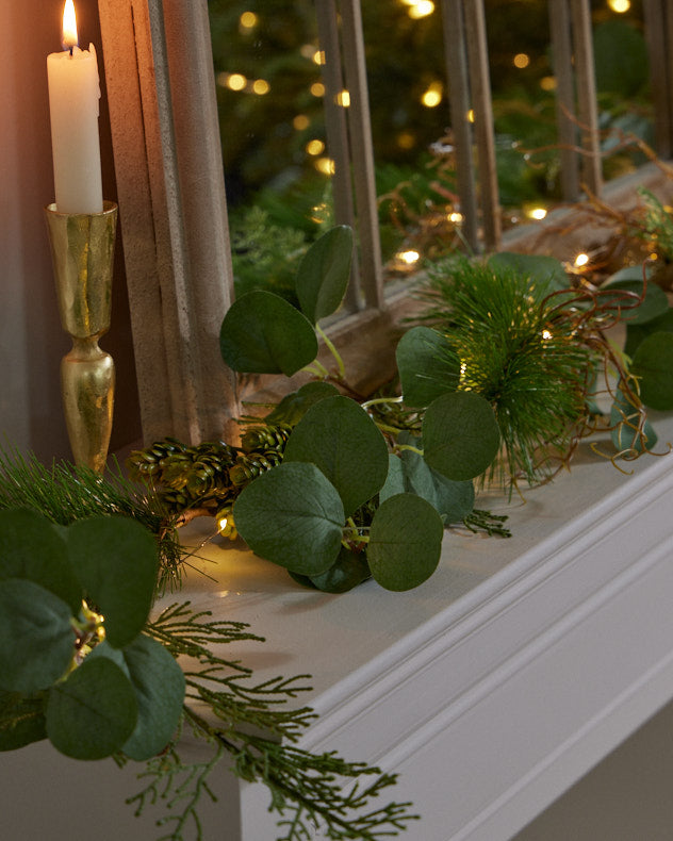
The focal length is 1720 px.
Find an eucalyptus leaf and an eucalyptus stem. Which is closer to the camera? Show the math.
Eucalyptus leaf: pixel (116, 572), depth ≈ 70.1 cm
Eucalyptus stem: pixel (332, 351), depth ≈ 93.7 cm
Comparison: 70.1 < 93.7
Closer: eucalyptus leaf
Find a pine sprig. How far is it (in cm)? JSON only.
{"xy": [515, 360], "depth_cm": 90.8}
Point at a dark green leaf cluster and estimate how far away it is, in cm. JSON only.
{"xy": [348, 451], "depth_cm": 81.3}
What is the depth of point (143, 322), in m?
0.889
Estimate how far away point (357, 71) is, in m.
0.978
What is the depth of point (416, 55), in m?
1.064
